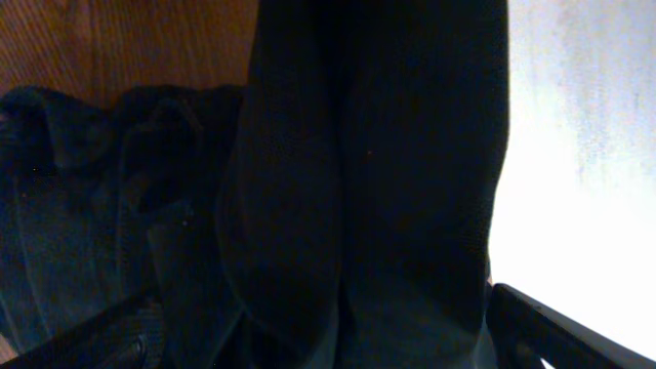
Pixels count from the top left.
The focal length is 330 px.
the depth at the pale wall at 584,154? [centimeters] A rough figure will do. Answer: approximately 39cm
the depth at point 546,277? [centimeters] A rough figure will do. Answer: approximately 48cm
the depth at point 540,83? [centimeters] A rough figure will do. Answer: approximately 40cm
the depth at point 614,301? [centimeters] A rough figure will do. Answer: approximately 43cm
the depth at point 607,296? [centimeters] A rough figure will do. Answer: approximately 44cm
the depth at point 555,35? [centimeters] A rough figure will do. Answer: approximately 37cm
